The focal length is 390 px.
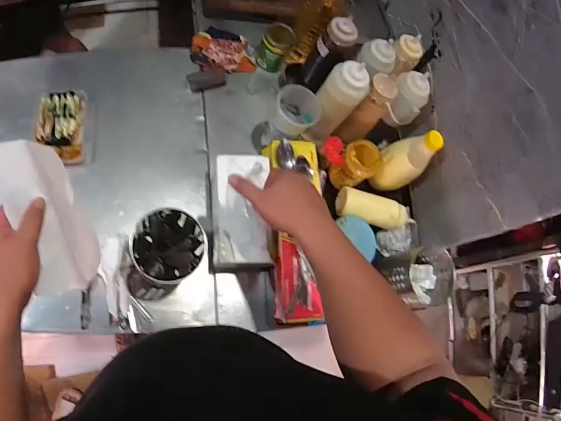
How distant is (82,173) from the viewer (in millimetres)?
714

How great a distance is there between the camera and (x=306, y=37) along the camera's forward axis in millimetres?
804

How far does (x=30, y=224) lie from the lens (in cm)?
37.6

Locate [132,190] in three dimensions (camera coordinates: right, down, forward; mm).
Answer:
(-298, -43, 745)

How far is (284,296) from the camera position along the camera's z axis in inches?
27.06

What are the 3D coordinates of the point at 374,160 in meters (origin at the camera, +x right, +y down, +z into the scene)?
(0.196, -0.102, 0.776)

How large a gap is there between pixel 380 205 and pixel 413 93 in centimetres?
24.3

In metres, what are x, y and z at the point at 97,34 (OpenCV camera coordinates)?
(-0.741, -0.785, 1.414)

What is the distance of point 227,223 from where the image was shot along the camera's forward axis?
0.675 metres

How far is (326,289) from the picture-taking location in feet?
1.540

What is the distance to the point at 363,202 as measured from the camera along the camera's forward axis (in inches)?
31.87

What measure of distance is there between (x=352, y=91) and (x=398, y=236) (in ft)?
1.152

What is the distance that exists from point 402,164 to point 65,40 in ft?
3.344

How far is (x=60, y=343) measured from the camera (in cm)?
116.7

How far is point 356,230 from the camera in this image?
0.736 metres
